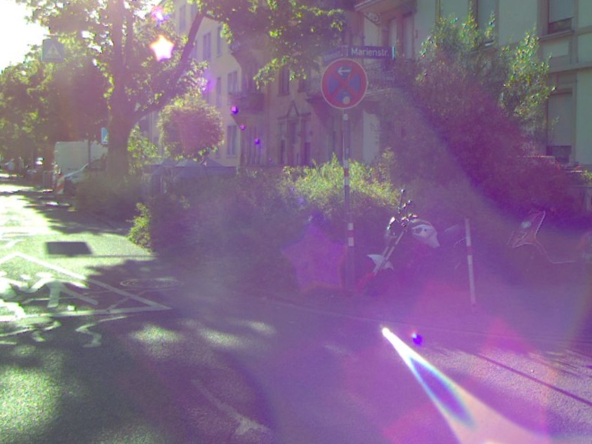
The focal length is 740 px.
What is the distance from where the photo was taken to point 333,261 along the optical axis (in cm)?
970

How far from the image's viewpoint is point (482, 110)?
1148 cm

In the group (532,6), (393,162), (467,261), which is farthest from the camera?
(532,6)

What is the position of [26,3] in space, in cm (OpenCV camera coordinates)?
(-873, -679, 2340)

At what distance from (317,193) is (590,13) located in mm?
12020

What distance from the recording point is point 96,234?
14.2 m

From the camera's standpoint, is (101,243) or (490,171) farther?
(101,243)

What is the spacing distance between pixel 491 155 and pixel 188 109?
24.4m

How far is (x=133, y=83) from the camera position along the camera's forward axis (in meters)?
24.3

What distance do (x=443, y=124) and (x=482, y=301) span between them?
395cm

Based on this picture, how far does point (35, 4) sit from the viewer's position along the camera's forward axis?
78.0 ft

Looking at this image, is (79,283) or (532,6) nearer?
(79,283)

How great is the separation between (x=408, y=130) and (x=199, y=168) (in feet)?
13.4

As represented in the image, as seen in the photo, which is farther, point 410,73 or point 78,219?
point 78,219

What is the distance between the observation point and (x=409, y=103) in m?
11.4

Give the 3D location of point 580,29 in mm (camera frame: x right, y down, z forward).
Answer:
(7131, -4655, 18494)

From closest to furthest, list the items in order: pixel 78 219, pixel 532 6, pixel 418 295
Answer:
pixel 418 295
pixel 78 219
pixel 532 6

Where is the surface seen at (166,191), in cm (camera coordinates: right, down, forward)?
(-225, -53, 1280)

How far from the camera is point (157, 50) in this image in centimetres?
2465

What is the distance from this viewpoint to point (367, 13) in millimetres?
28658

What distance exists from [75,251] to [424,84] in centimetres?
610

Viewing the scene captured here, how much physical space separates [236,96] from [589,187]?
32.8 m

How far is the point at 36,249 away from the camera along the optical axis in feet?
38.7
